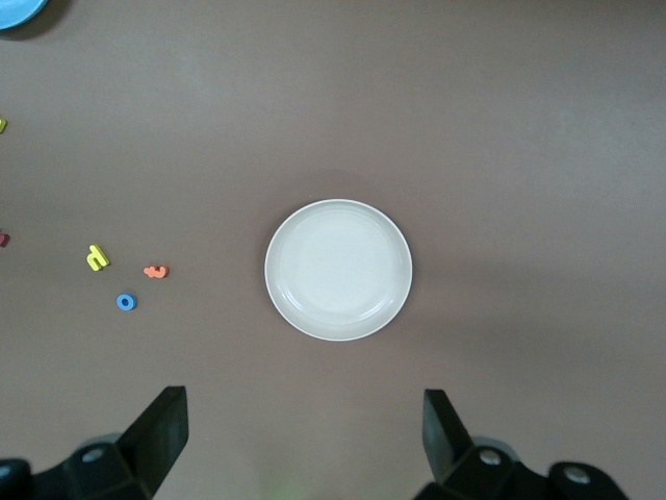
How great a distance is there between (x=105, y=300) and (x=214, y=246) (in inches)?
7.49

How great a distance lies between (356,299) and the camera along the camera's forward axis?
0.57 meters

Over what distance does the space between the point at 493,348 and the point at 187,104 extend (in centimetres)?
54.3

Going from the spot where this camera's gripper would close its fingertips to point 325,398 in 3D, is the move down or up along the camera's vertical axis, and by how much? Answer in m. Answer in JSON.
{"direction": "down", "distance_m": 0.164}

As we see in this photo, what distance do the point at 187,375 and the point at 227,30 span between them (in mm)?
490

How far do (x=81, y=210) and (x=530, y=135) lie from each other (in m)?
0.62

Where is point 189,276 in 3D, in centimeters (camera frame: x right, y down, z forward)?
(-21.0, 3.6, 57.9)

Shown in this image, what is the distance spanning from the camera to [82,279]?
0.59 meters

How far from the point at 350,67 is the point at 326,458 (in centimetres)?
57.9

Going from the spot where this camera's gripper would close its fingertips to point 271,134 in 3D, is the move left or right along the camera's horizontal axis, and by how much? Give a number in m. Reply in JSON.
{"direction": "left", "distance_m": 0.074}

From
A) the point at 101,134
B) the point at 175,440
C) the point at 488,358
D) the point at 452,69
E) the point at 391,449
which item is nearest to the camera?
the point at 175,440

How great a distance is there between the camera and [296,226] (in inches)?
21.53

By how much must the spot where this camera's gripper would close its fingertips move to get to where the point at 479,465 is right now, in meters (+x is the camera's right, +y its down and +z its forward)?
(0.047, -0.006, -0.063)

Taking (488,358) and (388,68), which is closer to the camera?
(388,68)

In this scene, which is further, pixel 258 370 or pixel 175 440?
pixel 258 370

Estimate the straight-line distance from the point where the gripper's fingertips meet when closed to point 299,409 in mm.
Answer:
495

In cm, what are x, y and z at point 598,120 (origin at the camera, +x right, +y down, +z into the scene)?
(33.6, -16.8, 51.0)

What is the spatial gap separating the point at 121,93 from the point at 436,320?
1.735 ft

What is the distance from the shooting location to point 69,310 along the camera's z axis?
23.59 inches

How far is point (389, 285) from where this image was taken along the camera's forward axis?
560mm

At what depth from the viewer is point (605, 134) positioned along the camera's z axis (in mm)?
513

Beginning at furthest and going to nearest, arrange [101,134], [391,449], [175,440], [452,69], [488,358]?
[391,449]
[488,358]
[101,134]
[452,69]
[175,440]

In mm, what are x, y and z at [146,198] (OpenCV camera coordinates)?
(-263, -74, 556)

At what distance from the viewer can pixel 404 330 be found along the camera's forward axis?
58.4 centimetres

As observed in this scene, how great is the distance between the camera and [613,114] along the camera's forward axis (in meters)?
0.51

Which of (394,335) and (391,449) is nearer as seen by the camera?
(394,335)

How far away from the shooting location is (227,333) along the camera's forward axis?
1.961ft
